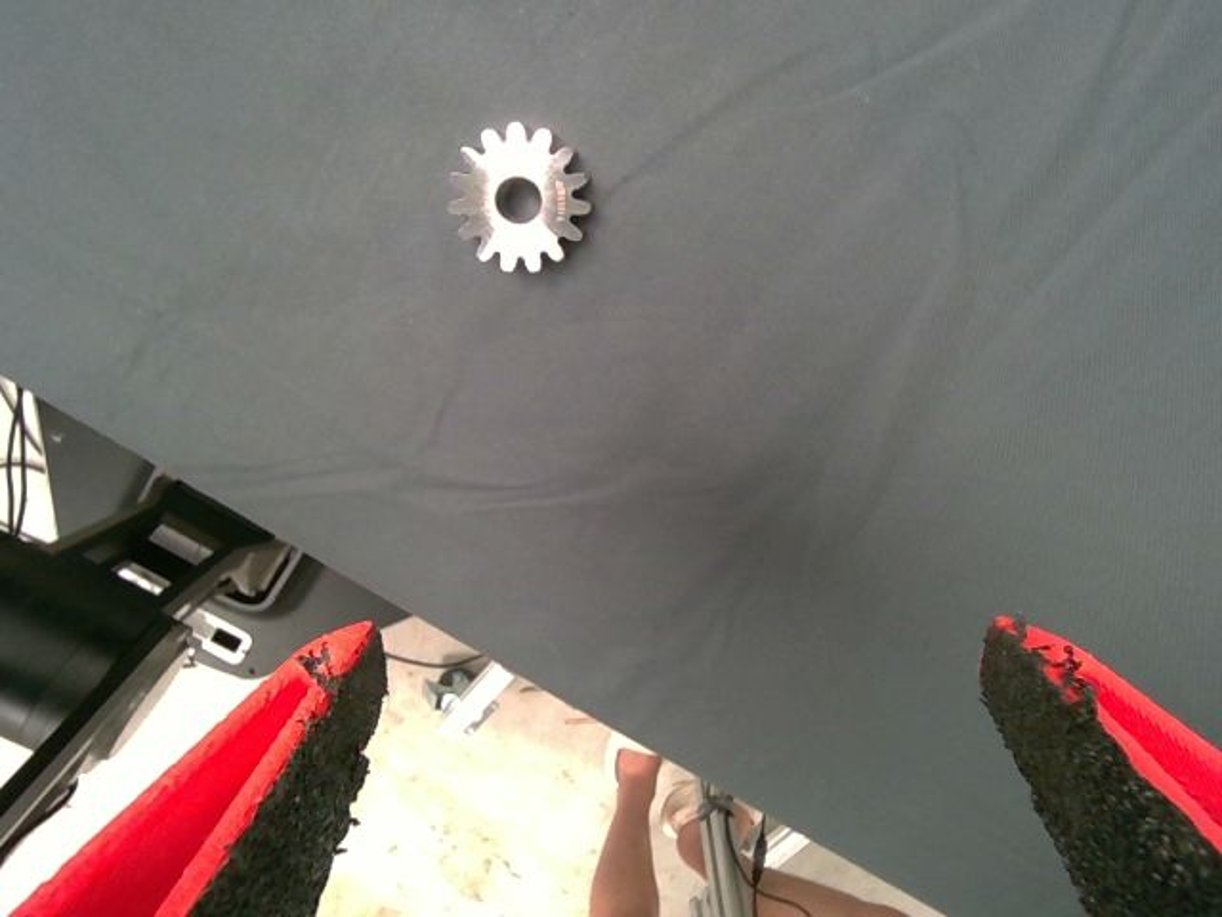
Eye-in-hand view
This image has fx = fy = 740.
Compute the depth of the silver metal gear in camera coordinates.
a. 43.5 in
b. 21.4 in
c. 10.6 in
c
